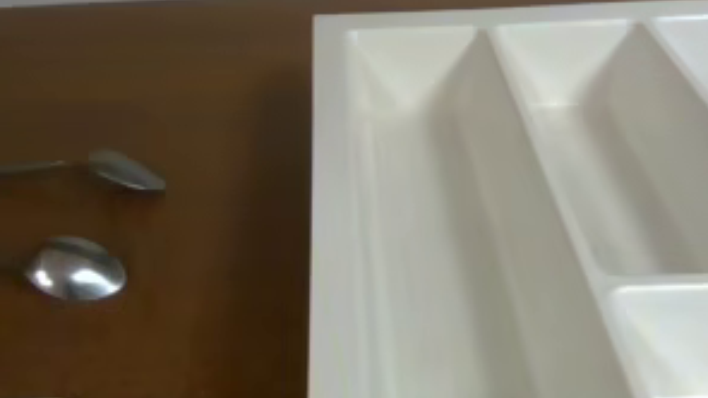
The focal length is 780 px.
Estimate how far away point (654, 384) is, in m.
0.268
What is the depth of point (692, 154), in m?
0.340
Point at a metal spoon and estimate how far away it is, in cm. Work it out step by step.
Location: (75, 272)
Edges: (27, 269), (123, 269)
Size in the image = 123 - 27 = 96 px
Real size ≈ 4.0 cm
Distance from the camera = focal length * real size / size in the image = 780 * 4.0 / 96 = 32.5 cm
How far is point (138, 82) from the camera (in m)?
0.482
